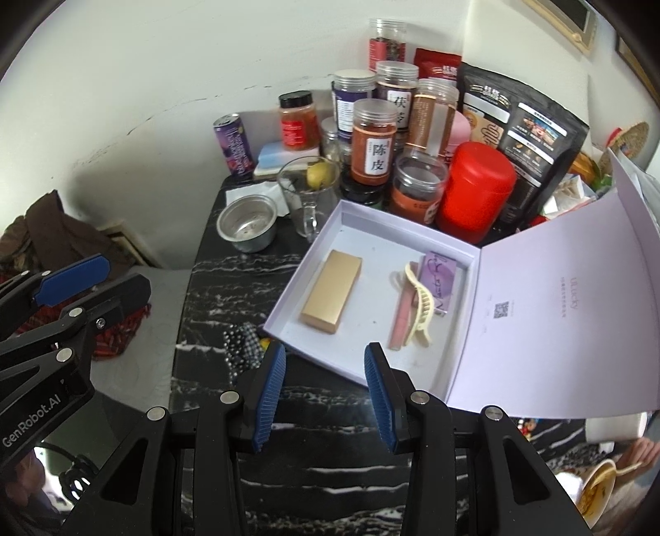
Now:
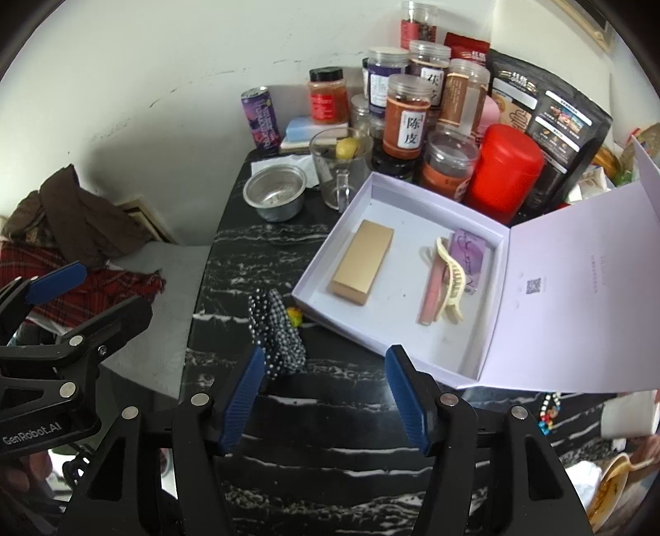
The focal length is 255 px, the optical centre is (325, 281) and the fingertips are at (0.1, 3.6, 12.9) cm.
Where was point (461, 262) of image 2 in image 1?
[431, 286]
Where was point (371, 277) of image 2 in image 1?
[340, 306]
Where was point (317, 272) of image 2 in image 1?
[289, 303]
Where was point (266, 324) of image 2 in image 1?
[241, 357]
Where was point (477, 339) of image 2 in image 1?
[448, 361]
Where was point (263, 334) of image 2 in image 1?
[238, 366]
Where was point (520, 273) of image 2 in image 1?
[489, 296]
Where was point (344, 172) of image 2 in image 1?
[311, 204]
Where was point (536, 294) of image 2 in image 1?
[503, 318]
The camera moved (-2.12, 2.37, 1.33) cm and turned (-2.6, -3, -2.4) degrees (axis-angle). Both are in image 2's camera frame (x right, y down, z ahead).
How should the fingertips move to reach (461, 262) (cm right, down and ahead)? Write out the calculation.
Match in image 1: (431, 286)
Lens distortion: too large to triangulate
Depth ≈ 30.9 cm
Right of the camera ≈ 18.5 cm
Down from the camera ≈ -2.6 cm
From the fingertips = (right, down, depth) - fingertips = (18.5, -2.6, 30.9) - (0.1, 3.6, 12.9) = (18.4, -6.2, 18.0) cm
Is that point where the fingertips would close? no
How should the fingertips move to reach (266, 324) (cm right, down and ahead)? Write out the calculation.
Match in image 1: (241, 357)
Lens distortion: too large to triangulate
Depth ≈ 25.8 cm
Right of the camera ≈ -6.1 cm
Down from the camera ≈ 4.5 cm
From the fingertips = (right, down, depth) - fingertips = (-6.1, 4.5, 25.8) - (0.1, 3.6, 12.9) = (-6.2, 0.9, 12.9) cm
Is that point where the fingertips would close? no
